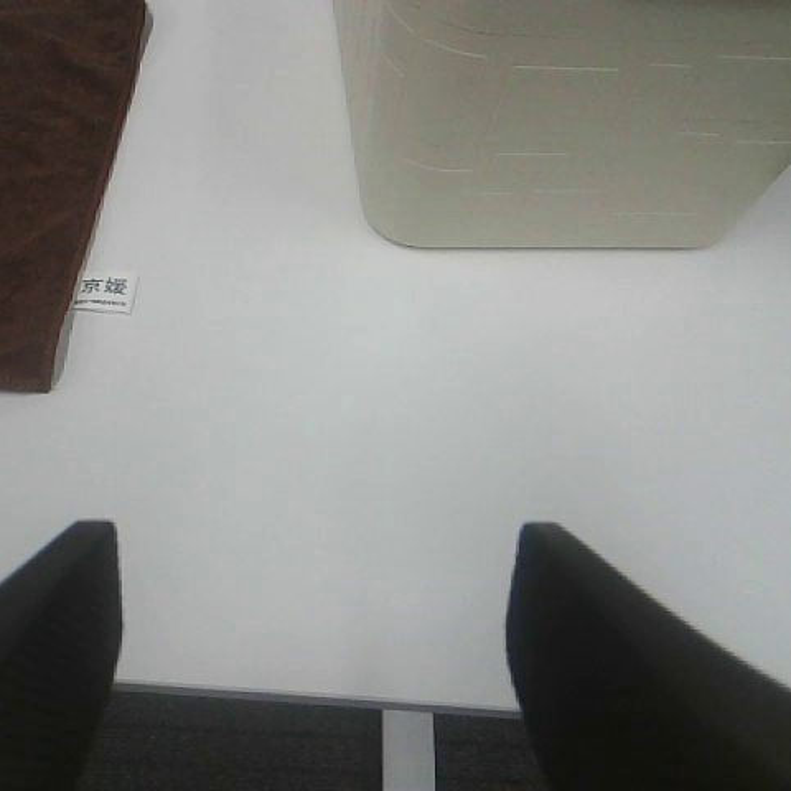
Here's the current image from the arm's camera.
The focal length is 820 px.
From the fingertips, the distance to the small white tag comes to 34.8 centimeters.
